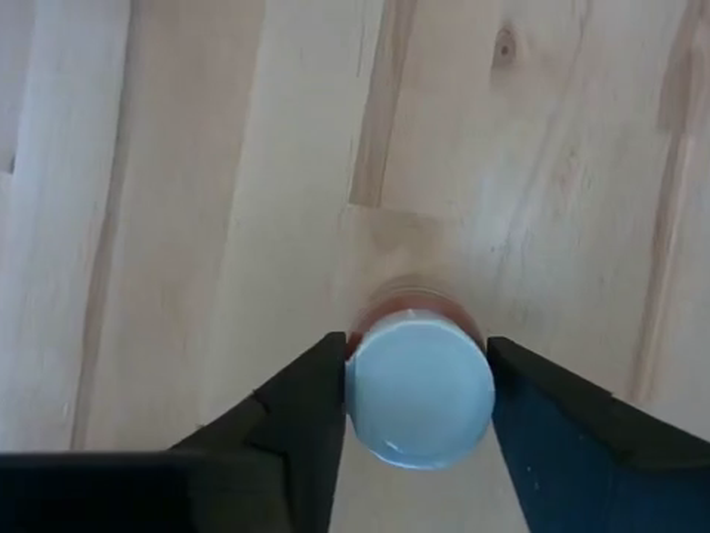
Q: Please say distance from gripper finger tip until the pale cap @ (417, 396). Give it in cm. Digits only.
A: 2.3
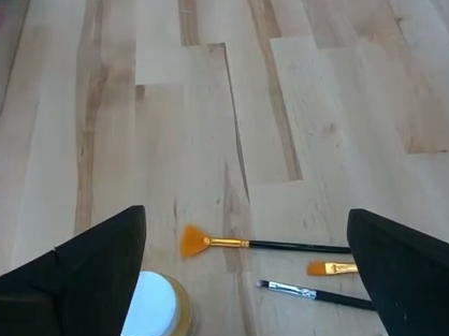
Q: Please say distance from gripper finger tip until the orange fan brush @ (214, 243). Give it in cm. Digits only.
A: 14.2
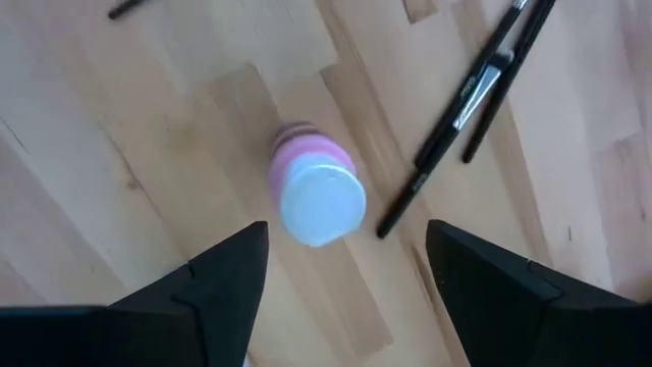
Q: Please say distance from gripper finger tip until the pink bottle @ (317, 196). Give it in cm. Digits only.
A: 2.2
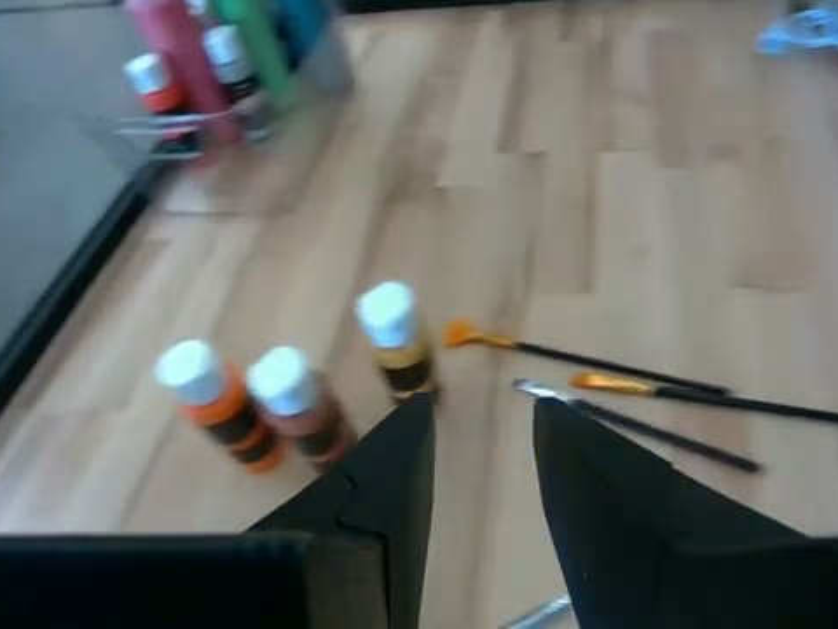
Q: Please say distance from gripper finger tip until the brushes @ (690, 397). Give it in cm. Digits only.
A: 26.1
